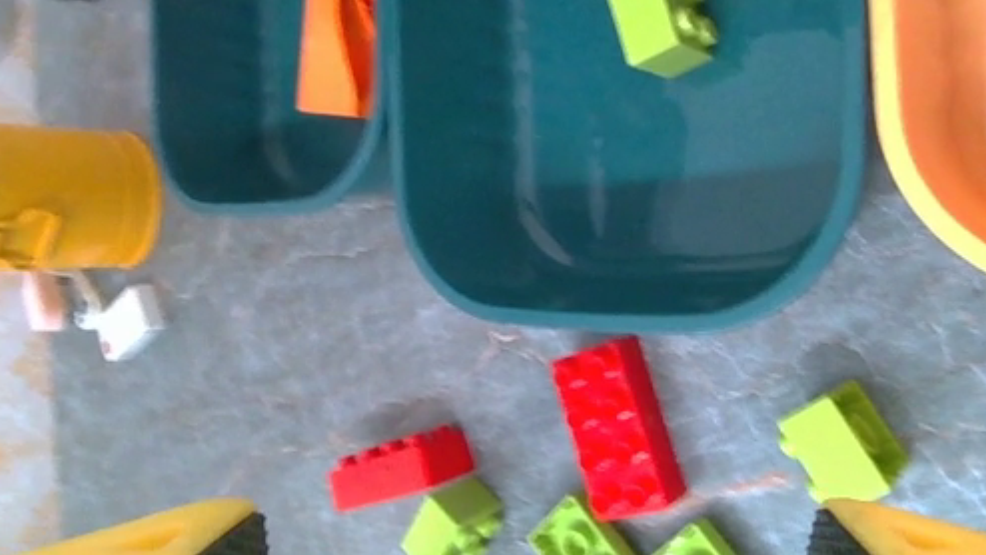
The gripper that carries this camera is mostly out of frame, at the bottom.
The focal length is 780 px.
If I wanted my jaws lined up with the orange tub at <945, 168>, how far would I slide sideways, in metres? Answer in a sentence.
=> The off-center distance of the orange tub at <945, 168> from the gripper centerline is 0.107 metres right.
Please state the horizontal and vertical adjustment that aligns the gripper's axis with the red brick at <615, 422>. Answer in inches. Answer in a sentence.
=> The alignment correction needed for the red brick at <615, 422> in gripper coordinates is 1.2 inches right and 4.6 inches down.
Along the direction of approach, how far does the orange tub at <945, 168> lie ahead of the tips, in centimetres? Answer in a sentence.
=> The fingertips would draw level with the orange tub at <945, 168> after a forward move of 12.2 centimetres.
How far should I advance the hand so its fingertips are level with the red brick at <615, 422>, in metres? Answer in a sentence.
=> To be level with the red brick at <615, 422>, the gripper must still advance 0.164 metres.
